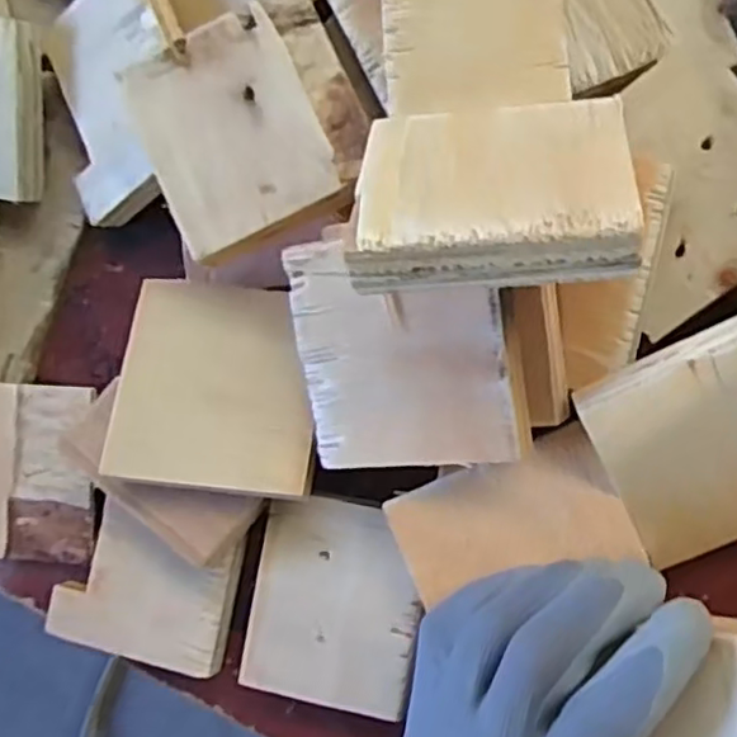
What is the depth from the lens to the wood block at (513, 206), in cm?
26.7
